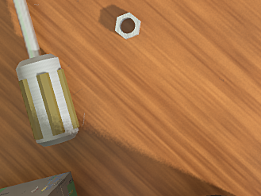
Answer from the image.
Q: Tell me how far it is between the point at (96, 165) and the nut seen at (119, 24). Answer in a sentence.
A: A string stretched from the point at (96, 165) to the nut seen at (119, 24) would measure 3.2 in.
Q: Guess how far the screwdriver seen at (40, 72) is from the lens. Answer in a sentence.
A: Looking through the camera, the screwdriver seen at (40, 72) is about 9.6 in away.
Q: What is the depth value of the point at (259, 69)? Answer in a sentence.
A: In this image, the depth of the point at (259, 69) is roughly 10.1 in.
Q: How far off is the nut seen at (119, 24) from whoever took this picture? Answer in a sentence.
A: The distance between the lens and the nut seen at (119, 24) is 10.0 in.
